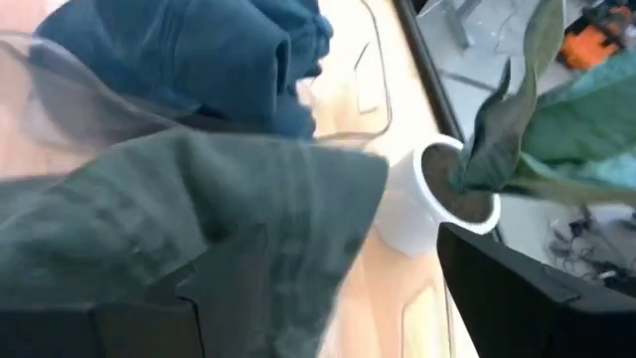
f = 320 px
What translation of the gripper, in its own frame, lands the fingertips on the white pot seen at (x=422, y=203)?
Right by 2.7 inches, down by 1.9 inches, forward by 5.2 inches.
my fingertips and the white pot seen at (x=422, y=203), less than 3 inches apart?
No.
